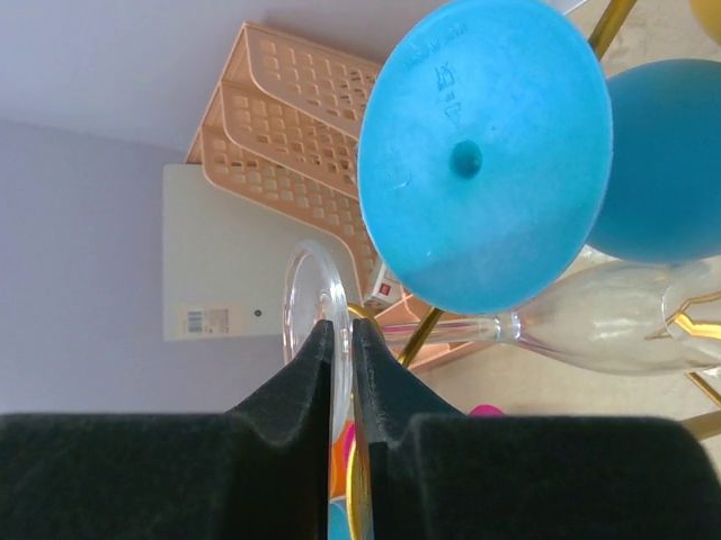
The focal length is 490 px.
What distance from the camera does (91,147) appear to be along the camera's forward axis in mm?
749

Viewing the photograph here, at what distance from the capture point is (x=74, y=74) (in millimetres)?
594

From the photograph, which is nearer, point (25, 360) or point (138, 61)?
point (138, 61)

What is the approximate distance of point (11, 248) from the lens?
67.3 centimetres

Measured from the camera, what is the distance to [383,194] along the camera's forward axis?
13.6 centimetres

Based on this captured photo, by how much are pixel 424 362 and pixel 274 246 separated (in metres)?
0.239

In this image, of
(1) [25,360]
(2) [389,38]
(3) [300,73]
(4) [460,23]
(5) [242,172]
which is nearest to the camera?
(4) [460,23]

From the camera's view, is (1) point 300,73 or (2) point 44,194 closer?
(1) point 300,73

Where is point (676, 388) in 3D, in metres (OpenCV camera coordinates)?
(0.251, 0.095, 0.389)

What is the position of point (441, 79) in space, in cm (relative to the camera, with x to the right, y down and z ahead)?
(1.9, -4.5, 11.7)

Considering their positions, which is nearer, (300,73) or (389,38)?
(300,73)

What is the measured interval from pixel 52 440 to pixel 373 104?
117 millimetres

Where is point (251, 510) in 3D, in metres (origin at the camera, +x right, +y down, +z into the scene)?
(-0.008, 0.017, 0.034)

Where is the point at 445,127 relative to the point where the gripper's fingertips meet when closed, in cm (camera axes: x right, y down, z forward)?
(2.6, -5.2, -3.0)

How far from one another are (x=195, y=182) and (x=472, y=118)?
0.574 meters

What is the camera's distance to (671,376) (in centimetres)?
39.3

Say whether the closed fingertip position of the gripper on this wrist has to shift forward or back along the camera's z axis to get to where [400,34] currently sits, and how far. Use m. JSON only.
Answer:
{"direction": "forward", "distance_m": 0.391}

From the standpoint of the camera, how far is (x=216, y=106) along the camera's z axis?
0.561 m

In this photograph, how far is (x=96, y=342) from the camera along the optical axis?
2.339 feet

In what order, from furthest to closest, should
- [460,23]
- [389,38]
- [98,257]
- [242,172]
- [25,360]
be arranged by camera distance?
[98,257] → [25,360] → [242,172] → [389,38] → [460,23]

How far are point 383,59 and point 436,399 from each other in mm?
564

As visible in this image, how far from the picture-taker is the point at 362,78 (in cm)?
54.0

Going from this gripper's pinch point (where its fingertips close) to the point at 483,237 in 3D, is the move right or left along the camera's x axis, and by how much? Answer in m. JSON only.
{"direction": "right", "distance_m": 0.034}

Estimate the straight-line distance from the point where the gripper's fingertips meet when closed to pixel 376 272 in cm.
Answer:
44.5

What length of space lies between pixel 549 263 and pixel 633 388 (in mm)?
383

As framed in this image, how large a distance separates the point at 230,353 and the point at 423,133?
753 mm

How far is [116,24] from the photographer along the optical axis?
0.507 metres
